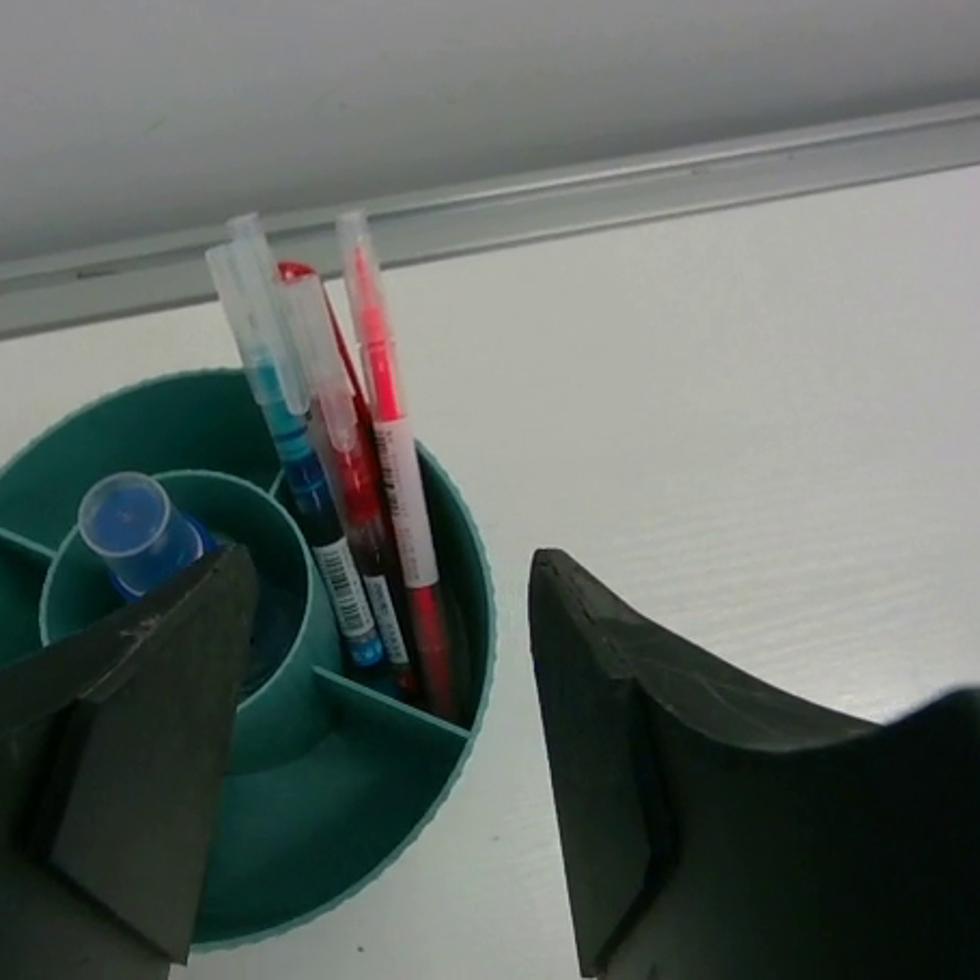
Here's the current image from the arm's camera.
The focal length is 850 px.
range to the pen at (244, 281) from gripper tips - 8.6 cm
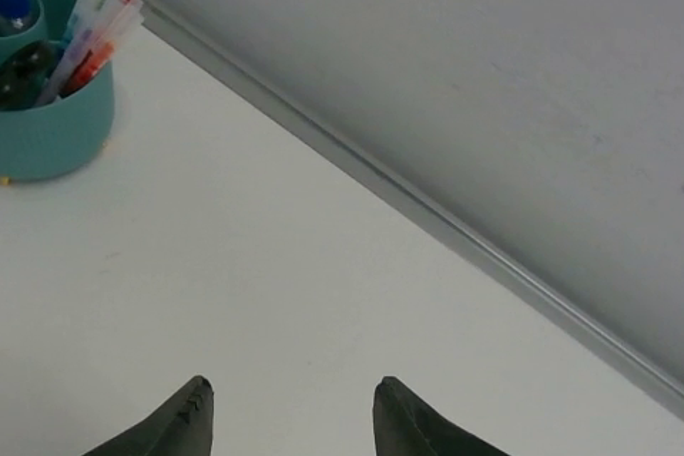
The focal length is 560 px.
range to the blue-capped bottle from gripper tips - 37.7 cm
